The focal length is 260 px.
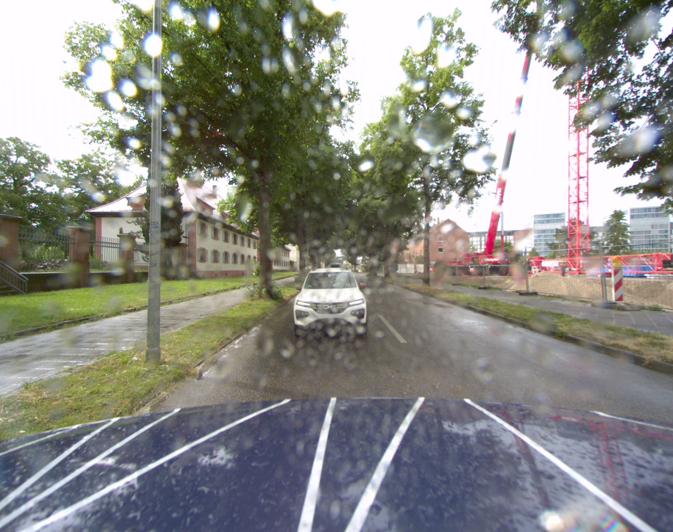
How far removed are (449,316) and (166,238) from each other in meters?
25.1

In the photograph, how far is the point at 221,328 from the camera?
22.1 feet

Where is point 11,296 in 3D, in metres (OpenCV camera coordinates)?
(-14.15, 1.30, 11.21)

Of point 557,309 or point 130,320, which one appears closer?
point 130,320

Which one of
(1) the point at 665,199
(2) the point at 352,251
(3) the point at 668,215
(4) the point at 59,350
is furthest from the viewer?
(2) the point at 352,251

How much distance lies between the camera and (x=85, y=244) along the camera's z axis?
51.1 feet

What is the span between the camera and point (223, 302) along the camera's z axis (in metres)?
11.2

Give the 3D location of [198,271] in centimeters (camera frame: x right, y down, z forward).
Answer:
(-1510, 58, 2838)

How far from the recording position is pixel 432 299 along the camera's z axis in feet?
42.9

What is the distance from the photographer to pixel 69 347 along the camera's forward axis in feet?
16.6

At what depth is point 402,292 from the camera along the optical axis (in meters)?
16.3

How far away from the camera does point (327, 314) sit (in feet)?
16.7

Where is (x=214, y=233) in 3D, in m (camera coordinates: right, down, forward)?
(-15.50, -4.17, 33.18)

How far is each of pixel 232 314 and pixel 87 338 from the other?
340 cm

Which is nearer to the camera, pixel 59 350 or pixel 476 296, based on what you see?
pixel 59 350

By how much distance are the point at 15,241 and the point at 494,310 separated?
20.9m

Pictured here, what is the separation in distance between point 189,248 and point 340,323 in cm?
2746

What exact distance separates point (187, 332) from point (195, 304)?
512cm

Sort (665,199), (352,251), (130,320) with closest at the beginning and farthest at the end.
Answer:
(665,199) → (130,320) → (352,251)

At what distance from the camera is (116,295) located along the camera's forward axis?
11.4 meters

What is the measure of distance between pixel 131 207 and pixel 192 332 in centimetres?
2963

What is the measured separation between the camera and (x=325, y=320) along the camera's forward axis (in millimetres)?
5196

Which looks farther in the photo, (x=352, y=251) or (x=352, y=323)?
(x=352, y=251)
